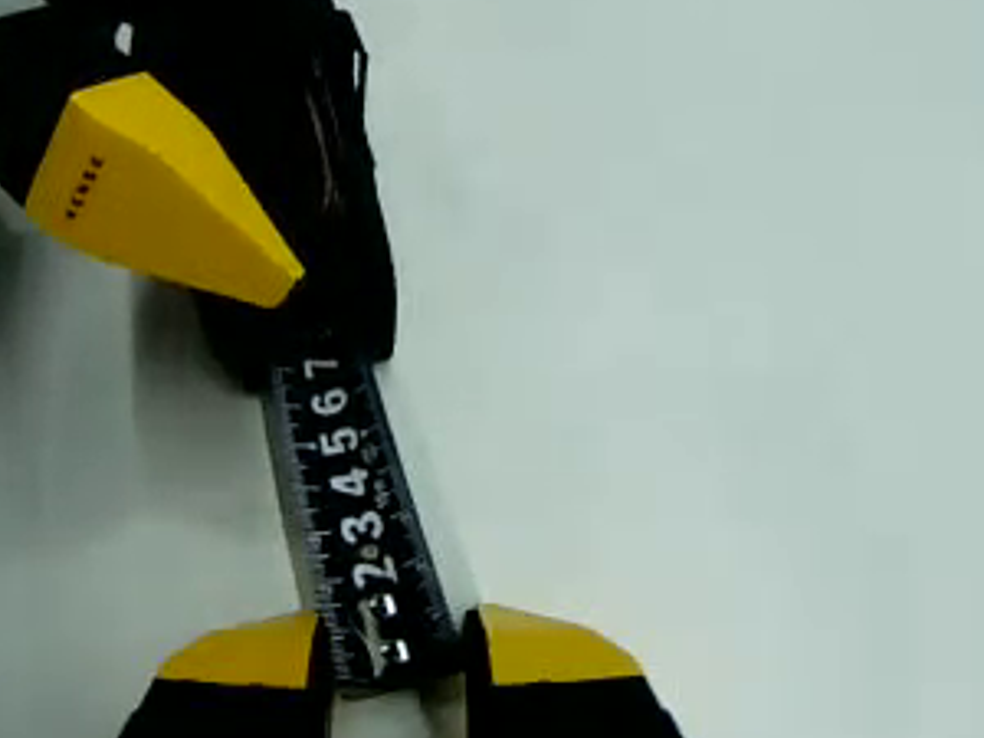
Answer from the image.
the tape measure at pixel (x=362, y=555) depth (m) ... 0.121
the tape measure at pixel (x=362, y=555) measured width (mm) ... 24
